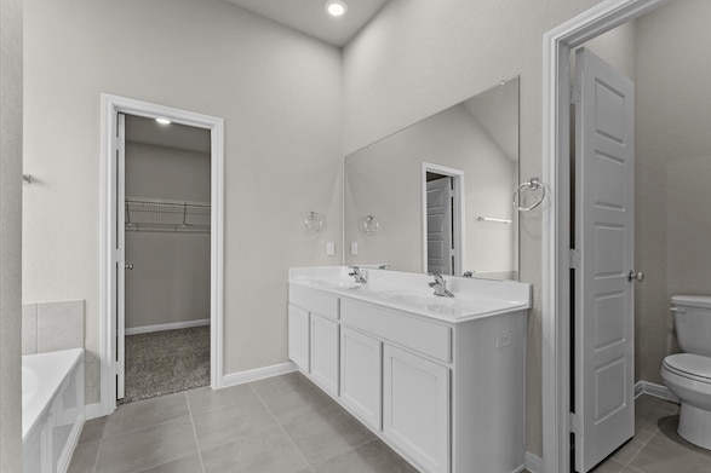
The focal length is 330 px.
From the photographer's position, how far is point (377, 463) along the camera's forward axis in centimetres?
173

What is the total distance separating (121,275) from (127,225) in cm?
228

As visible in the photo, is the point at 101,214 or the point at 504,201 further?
the point at 101,214

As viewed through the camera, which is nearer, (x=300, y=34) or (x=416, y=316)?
(x=416, y=316)

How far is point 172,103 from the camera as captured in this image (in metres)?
2.56

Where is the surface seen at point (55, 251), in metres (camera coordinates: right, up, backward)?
(-1.89, -0.09, -2.18)

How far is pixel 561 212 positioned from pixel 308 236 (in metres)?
2.10

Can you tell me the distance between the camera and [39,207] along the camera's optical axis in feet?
7.04

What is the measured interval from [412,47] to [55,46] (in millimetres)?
2350

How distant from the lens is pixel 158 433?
206 cm

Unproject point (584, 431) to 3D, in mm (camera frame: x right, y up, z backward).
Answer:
(1125, -956, -1598)

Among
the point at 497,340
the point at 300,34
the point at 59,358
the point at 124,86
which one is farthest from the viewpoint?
the point at 300,34

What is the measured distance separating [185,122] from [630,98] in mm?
3027

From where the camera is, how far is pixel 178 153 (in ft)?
15.4

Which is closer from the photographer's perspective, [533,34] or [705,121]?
[533,34]

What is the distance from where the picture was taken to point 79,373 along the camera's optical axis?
2.14m

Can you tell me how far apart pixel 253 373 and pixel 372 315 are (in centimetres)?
151

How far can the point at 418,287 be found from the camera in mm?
2353

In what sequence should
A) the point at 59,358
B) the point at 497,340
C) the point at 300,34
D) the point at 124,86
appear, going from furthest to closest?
the point at 300,34 → the point at 124,86 → the point at 59,358 → the point at 497,340

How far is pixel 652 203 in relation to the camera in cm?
248

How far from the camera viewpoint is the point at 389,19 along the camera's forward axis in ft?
8.77

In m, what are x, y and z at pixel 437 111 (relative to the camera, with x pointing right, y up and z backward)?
(0.56, 0.84, -2.25)

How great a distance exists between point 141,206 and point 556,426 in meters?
4.85
